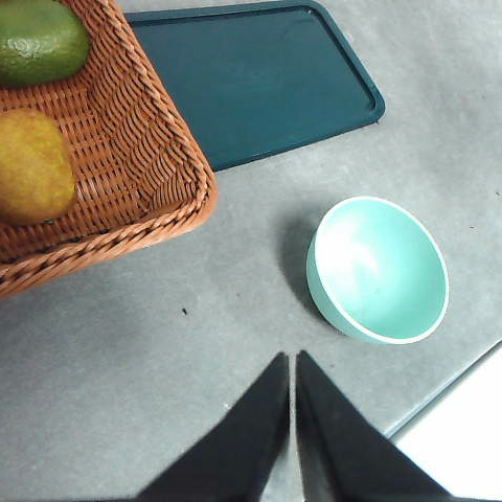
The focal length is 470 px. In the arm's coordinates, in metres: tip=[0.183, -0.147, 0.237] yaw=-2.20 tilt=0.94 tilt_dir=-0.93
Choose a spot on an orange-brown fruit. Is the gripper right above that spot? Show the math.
Orange-brown fruit: at (23, 165)
Spot straight below the gripper: (166, 460)
Error right in the picture ≈ -0.112 m
Error up in the picture ≈ 0.147 m
Picture right, in the arm's axes = (cos(yaw), sin(yaw)) = (cos(-2.20), sin(-2.20)) = (-0.589, -0.808)
Picture up, in the arm's axes = (-sin(yaw), cos(yaw)) = (0.808, -0.589)
Move = error right × picture right + error up × picture up = -0.112 × (-0.589, -0.808) + 0.147 × (0.808, -0.589) = (0.185, 0.004) m
Goal = tip + move = (0.183, -0.147) + (0.185, 0.004) = (0.368, -0.143) m
Length of the move = √(0.185² + 0.004²) = 0.185 m
Lined up (within 0.02 m)? 0.185 ≥ 0.02, so no
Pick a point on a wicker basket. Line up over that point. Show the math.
Wicker basket: at (150, 157)
Spot straight below the gripper: (166, 460)
Error right in the picture ≈ -0.044 m
Error up in the picture ≈ 0.194 m
Picture right, in the arm's axes = (cos(yaw), sin(yaw)) = (cos(-2.20), sin(-2.20)) = (-0.589, -0.808)
Picture up, in the arm's axes = (-sin(yaw), cos(yaw)) = (0.808, -0.589)
Move = error right × picture right + error up × picture up = -0.044 × (-0.589, -0.808) + 0.194 × (0.808, -0.589) = (0.183, -0.079) m
Goal = tip + move = (0.183, -0.147) + (0.183, -0.079) = (0.366, -0.226) m
Length of the move = √(0.183² + (-0.079)²) = 0.199 m
Lined up already (within 0.02 m)? 0.199 ≥ 0.02, so no
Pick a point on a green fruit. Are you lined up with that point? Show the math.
Green fruit: at (21, 40)
Spot straight below the gripper: (166, 460)
Error right in the picture ≈ -0.135 m
Error up in the picture ≈ 0.238 m
Picture right, in the arm's axes = (cos(yaw), sin(yaw)) = (cos(-2.20), sin(-2.20)) = (-0.589, -0.808)
Picture up, in the arm's axes = (-sin(yaw), cos(yaw)) = (0.808, -0.589)
Move = error right × picture right + error up × picture up = -0.135 × (-0.589, -0.808) + 0.238 × (0.808, -0.589) = (0.272, -0.031) m
Goal = tip + move = (0.183, -0.147) + (0.272, -0.031) = (0.455, -0.178) m
Length of the move = √(0.272² + (-0.031)²) = 0.274 m
Lined up (within 0.02 m)? 0.274 ≥ 0.02, so no
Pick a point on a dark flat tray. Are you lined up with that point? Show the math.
Dark flat tray: at (253, 78)
Spot straight below the gripper: (166, 460)
Error right in the picture ≈ 0.036 m
Error up in the picture ≈ 0.337 m
Picture right, in the arm's axes = (cos(yaw), sin(yaw)) = (cos(-2.20), sin(-2.20)) = (-0.589, -0.808)
Picture up, in the arm's axes = (-sin(yaw), cos(yaw)) = (0.808, -0.589)
Move = error right × picture right + error up × picture up = 0.036 × (-0.589, -0.808) + 0.337 × (0.808, -0.589) = (0.251, -0.228) m
Goal = tip + move = (0.183, -0.147) + (0.251, -0.228) = (0.434, -0.375) m
Length of the move = √(0.251² + (-0.228)²) = 0.339 m
Lined up (within 0.02 m)? 0.339 ≥ 0.02, so no
